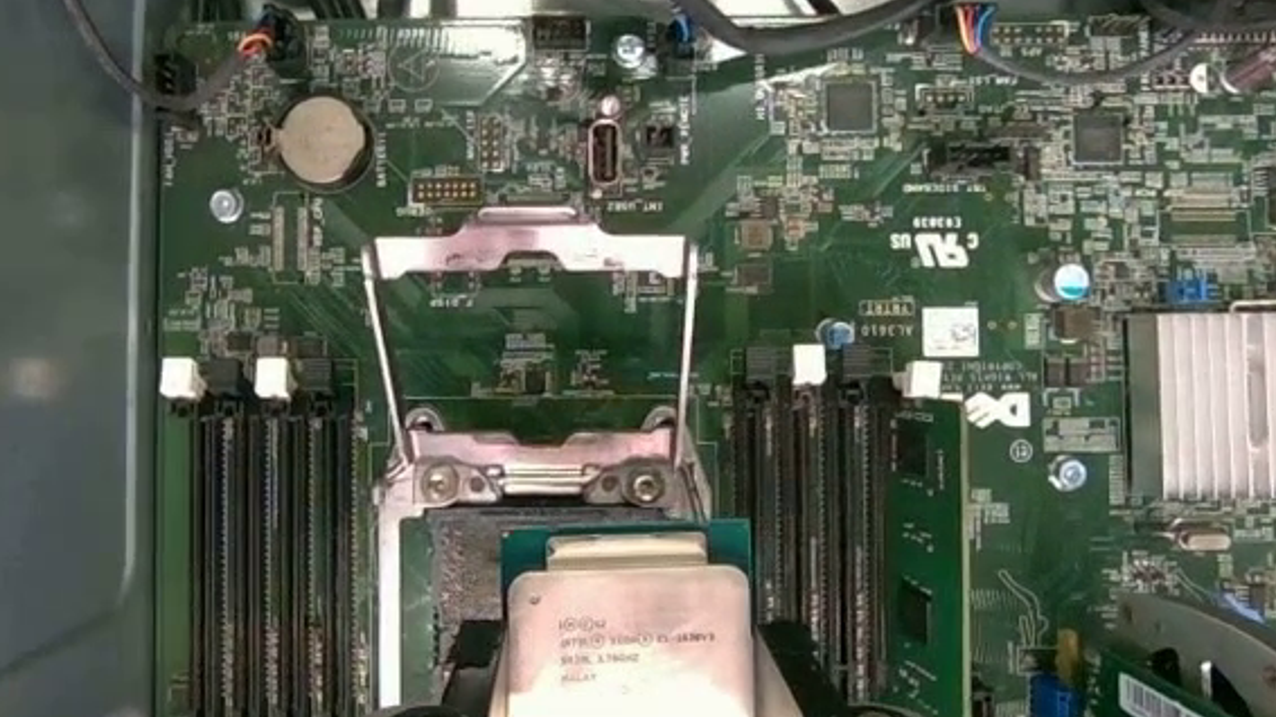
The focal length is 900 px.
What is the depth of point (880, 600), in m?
0.199
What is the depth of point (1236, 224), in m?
0.207
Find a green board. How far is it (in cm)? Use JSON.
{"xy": [884, 188], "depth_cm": 20.8}
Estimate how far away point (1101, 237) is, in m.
0.207
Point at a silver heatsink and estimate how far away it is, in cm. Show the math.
Location: (1214, 379)
Opposite edges: (1217, 314), (1217, 499)
Size in pixels = 499 - 314 = 185 px
Actual size: about 4.1 cm
Depth = focal length * actual size / size in pixels = 900 * 4.1 / 185 = 19.9 cm
